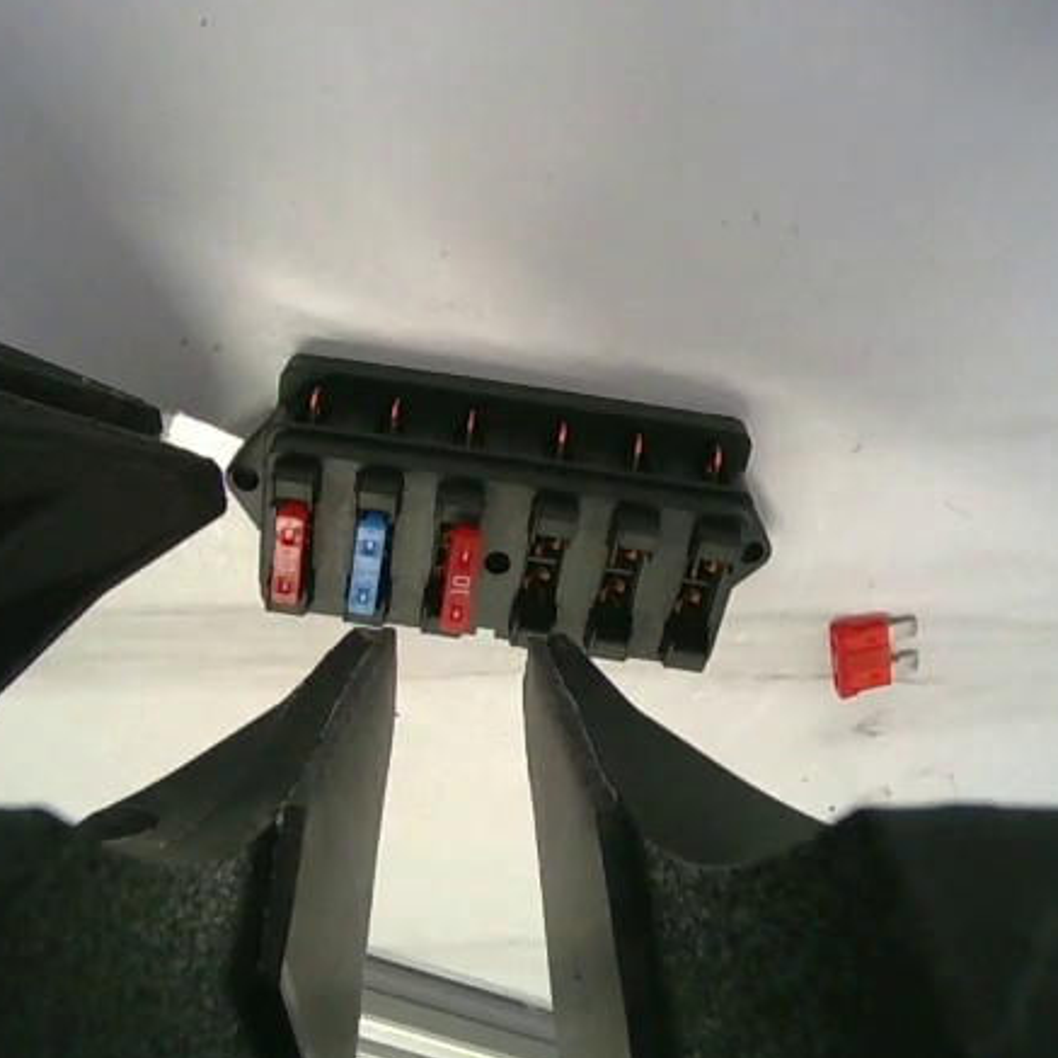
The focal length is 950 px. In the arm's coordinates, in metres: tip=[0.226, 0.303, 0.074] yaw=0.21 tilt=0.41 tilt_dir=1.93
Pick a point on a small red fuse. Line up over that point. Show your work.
Small red fuse: at (865, 662)
Going straight down, the gripper lands at: (452, 585)
Gap right in the picture ≈ 0.089 m
Gap up in the picture ≈ -0.039 m
Picture right, in the arm's axes = (cos(yaw), sin(yaw)) = (cos(0.21), sin(0.21)) = (0.978, 0.208)
Picture up, in the arm's axes = (-sin(yaw), cos(yaw)) = (-0.208, 0.978)
Move = gap right × picture right + gap up × picture up = 0.089 × (0.978, 0.208) + (-0.039) × (-0.208, 0.978) = (0.095, -0.020) m
New position = tip + move = (0.226, 0.303) + (0.095, -0.020) = (0.321, 0.283) m
Distance to move = √(0.095² + (-0.020)²) = 0.097 m
Lined up before moving (within 0.02 m)? 0.097 ≥ 0.02, so no
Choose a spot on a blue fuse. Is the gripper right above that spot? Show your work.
Blue fuse: at (364, 596)
Going straight down, the gripper lands at: (452, 585)
Gap right in the picture ≈ -0.016 m
Gap up in the picture ≈ -0.003 m
Picture right, in the arm's axes = (cos(yaw), sin(yaw)) = (cos(0.21), sin(0.21)) = (0.978, 0.208)
Picture up, in the arm's axes = (-sin(yaw), cos(yaw)) = (-0.208, 0.978)
Move = gap right × picture right + gap up × picture up = -0.016 × (0.978, 0.208) + (-0.003) × (-0.208, 0.978) = (-0.015, -0.006) m
New position = tip + move = (0.226, 0.303) + (-0.015, -0.006) = (0.211, 0.297) m
Distance to move = √((-0.015)² + (-0.006)²) = 0.016 m
Lined up (within 0.02 m)? 0.016 < 0.02, so yes
